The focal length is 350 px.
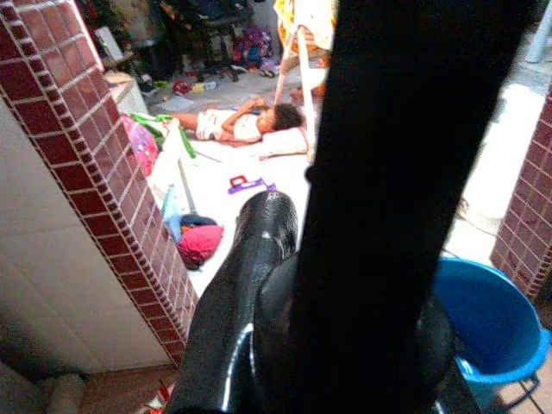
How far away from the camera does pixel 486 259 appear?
3.423 ft

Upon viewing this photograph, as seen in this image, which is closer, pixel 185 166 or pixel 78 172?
pixel 78 172

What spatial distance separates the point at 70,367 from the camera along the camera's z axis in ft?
2.99

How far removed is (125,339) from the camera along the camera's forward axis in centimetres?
84.4

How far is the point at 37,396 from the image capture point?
78.8cm

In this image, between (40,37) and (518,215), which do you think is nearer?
(40,37)

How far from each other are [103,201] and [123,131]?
0.17 metres

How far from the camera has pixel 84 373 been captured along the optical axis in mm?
927

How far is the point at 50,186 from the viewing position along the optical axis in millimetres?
581

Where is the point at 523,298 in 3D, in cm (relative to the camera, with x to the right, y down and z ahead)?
(47.5, 18.3, 67.7)

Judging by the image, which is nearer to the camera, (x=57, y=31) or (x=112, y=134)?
(x=57, y=31)

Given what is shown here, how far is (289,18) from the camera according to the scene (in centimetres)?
155.2

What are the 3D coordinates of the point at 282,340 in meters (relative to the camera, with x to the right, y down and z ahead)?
(0.001, 0.022, 0.056)

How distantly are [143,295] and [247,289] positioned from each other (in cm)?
75.4

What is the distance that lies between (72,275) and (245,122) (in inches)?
49.70

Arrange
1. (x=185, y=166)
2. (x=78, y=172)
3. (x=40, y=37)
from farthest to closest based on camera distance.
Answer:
1. (x=185, y=166)
2. (x=78, y=172)
3. (x=40, y=37)

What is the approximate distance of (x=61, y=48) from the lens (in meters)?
0.53

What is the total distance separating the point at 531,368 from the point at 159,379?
80.7 cm

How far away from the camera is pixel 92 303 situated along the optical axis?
763mm

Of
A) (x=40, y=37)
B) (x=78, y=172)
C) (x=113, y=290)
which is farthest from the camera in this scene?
(x=113, y=290)

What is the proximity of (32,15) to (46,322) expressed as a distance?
2.139ft

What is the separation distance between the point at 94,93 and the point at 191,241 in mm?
669

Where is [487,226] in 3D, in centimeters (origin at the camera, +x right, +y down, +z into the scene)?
(67.2, 7.0, 112.1)
